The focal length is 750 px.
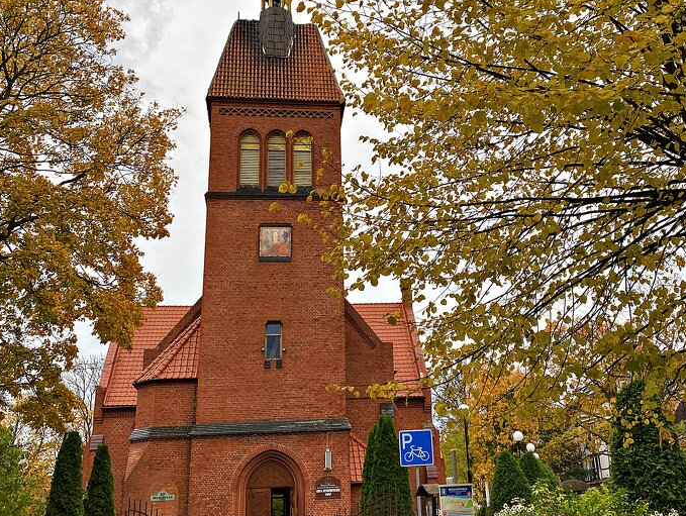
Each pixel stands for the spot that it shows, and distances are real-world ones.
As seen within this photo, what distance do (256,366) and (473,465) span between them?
19.7 meters

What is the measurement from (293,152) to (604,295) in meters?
20.8

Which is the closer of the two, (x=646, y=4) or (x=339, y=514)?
(x=646, y=4)

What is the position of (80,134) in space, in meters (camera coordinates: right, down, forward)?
(-4.94, -2.35, 14.63)

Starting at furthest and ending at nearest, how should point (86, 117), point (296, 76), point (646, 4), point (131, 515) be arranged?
point (296, 76) > point (131, 515) > point (86, 117) > point (646, 4)

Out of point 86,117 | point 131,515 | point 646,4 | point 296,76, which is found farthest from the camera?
point 296,76

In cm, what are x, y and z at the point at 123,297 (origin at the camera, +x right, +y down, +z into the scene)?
(-411, 72, 1480)

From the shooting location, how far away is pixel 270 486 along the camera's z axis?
24.4m

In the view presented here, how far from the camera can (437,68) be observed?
7145 millimetres

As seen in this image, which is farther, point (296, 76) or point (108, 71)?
point (296, 76)

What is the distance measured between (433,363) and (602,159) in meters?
2.69

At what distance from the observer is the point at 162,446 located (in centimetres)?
2463

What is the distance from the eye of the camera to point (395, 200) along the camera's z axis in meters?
7.67

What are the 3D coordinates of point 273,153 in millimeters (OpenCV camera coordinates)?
(-2498, -3783, 27430)

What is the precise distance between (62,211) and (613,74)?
10853mm

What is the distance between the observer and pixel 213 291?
2593cm

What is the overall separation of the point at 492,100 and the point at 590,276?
2.11 metres

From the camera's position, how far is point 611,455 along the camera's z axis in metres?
16.9

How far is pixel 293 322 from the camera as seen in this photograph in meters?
25.8

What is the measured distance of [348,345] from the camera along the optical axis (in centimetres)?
2785

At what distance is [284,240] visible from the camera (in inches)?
1044

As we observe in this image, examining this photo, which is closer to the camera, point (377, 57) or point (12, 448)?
point (377, 57)

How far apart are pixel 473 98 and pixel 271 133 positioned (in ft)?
72.5
